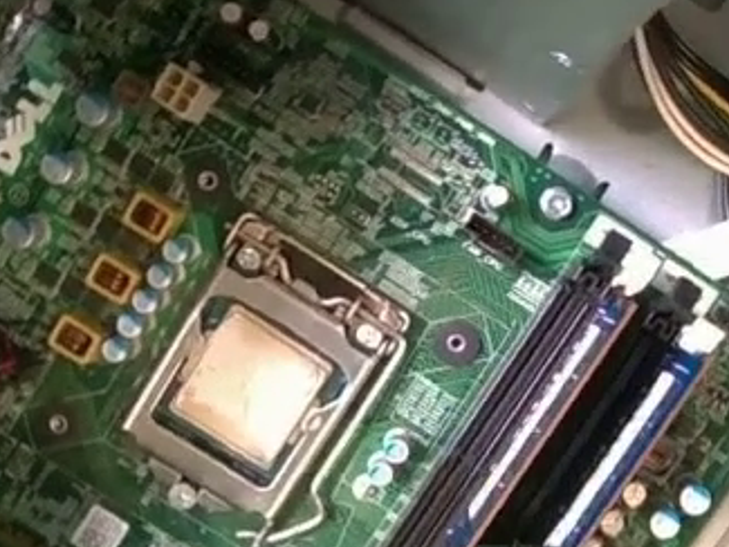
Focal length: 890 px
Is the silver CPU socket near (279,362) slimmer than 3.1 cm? no
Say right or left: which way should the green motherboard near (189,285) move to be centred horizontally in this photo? right
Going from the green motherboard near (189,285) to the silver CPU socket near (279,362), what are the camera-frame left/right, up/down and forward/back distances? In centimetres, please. 2.3 cm to the right, 1.9 cm down, 0.0 cm forward
